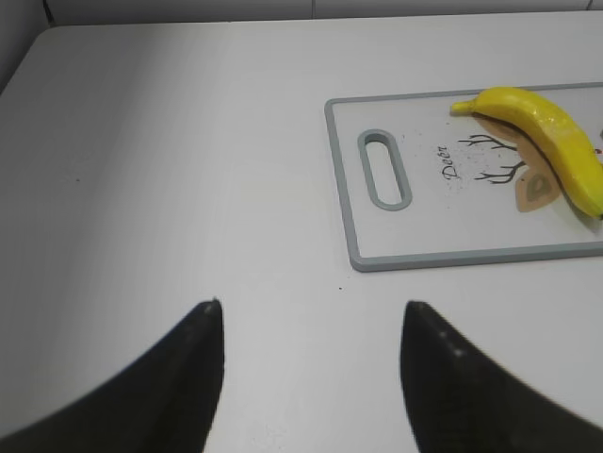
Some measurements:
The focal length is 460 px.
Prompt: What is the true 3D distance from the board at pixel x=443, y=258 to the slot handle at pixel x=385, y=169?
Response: 11.4 centimeters.

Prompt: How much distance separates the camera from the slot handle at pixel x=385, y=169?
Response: 46.3 centimeters.

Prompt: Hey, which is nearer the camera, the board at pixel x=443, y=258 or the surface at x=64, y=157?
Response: The board at pixel x=443, y=258.

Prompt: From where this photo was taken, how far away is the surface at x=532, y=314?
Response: 36.6 centimeters.

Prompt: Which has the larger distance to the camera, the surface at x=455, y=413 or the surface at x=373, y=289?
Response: The surface at x=373, y=289.

